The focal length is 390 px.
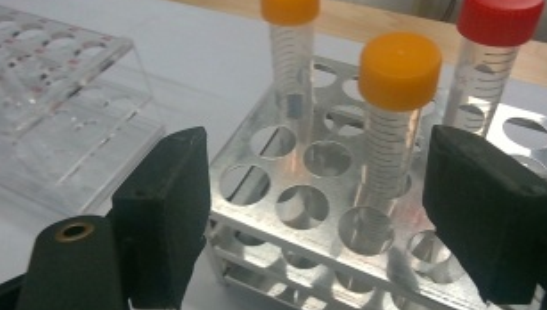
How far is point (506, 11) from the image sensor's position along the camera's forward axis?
10.0 cm

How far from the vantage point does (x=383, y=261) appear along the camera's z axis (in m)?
0.122

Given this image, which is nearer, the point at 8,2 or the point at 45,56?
the point at 45,56

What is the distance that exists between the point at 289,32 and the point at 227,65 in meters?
0.188

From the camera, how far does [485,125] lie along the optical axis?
0.129 meters

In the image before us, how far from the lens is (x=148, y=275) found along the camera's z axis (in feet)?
0.252

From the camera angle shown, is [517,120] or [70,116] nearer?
[517,120]

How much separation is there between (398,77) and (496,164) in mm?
31

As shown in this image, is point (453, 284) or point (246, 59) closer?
point (453, 284)

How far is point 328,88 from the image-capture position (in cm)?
17.8

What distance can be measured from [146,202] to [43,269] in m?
0.019

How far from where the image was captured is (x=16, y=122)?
0.584 feet

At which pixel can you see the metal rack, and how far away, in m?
(332, 212), 0.134 m

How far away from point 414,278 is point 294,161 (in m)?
0.060

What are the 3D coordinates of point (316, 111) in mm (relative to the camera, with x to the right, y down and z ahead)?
(19, -19, 168)

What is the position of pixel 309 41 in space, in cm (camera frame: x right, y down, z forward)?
(1.3, -4.2, 14.4)

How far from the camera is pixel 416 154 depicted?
5.72 inches

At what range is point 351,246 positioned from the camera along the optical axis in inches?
4.94
